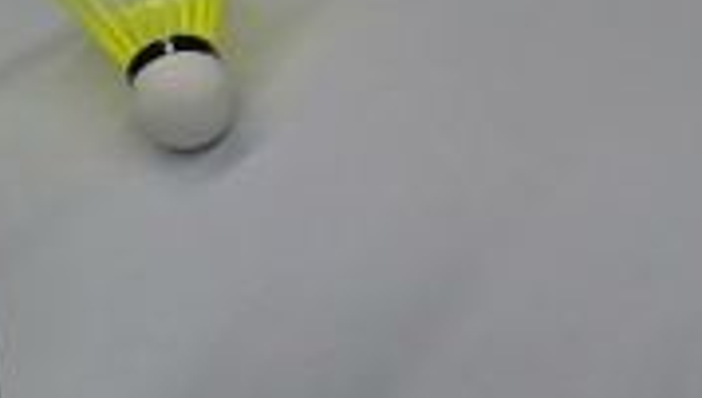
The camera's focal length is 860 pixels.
depth of point (443, 120)
I need it in mm. Answer in JSON. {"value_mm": 237}
From where this photo was taken, how far away is point (396, 120) (mm)? Answer in JSON. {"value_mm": 239}
Determine whether point (435, 112) is located at a distance greater than 500 mm from the camera. Answer in JSON. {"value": false}
What's the distance from my viewpoint to point (601, 13) (mm)? Answer in JSON. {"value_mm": 266}
How far away from the viewer does point (285, 120) sit (mm)? Answer in JSON. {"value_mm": 244}
